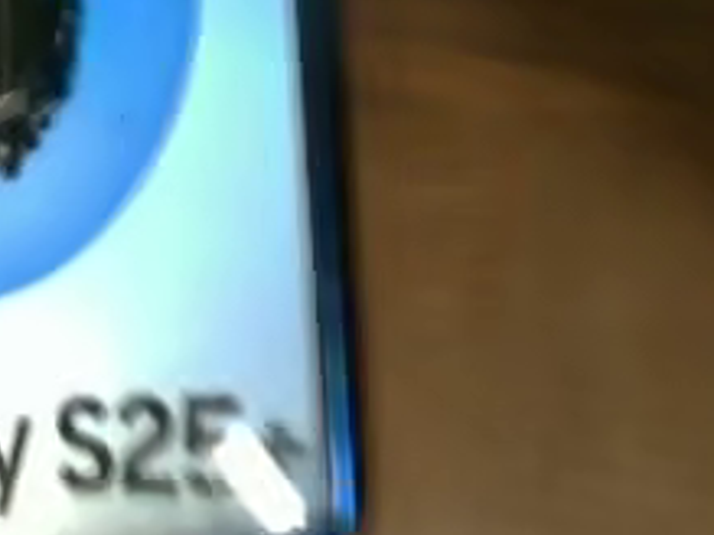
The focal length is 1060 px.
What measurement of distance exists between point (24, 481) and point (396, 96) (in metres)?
0.243

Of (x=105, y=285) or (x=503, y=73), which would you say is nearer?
(x=105, y=285)

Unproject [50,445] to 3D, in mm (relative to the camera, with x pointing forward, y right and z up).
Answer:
(89, -26, -15)

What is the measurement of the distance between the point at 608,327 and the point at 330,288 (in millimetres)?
209

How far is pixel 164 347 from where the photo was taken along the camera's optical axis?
0.087m

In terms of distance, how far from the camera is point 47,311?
0.089m

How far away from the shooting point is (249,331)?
3.38 inches

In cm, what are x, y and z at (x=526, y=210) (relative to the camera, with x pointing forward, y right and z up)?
(29.9, 4.2, 1.5)

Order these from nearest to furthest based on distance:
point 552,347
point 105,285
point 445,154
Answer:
point 105,285 < point 552,347 < point 445,154

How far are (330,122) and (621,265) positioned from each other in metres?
0.213

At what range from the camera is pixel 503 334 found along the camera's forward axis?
11.49 inches

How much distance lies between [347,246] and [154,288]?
1.6cm

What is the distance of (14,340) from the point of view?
0.293ft

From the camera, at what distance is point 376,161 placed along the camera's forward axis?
1.035ft

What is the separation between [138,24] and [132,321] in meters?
0.025

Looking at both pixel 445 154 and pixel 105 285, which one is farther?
pixel 445 154

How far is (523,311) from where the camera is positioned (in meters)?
0.292

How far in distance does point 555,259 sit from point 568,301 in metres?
0.012

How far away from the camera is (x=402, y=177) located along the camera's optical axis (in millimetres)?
312

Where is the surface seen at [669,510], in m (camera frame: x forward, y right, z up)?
(0.269, 0.071, -0.058)

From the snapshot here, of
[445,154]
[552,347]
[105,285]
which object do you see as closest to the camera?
[105,285]

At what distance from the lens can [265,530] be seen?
8.6cm

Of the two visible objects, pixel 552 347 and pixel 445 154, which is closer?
pixel 552 347
